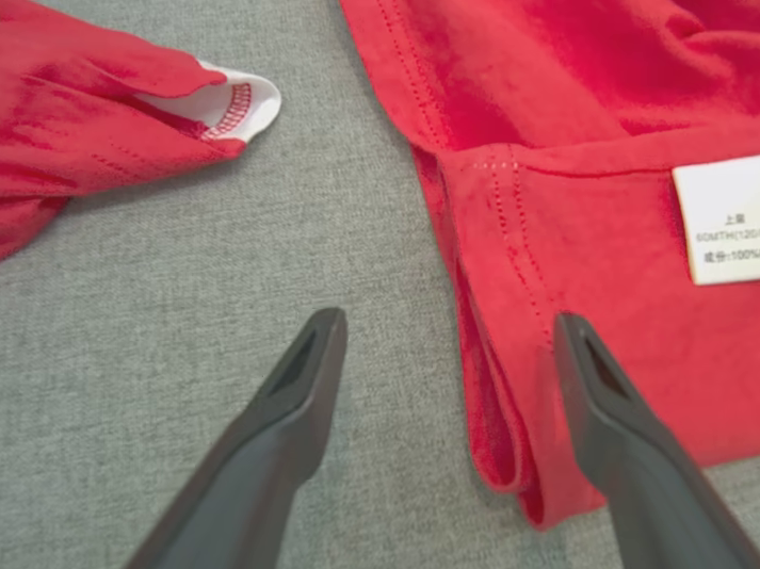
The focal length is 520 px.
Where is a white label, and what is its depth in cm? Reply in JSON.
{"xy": [729, 191], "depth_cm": 13.5}
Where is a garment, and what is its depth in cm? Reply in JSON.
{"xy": [587, 65], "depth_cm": 16.5}
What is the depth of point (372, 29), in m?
0.17
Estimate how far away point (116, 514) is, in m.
0.11
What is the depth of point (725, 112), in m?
0.15
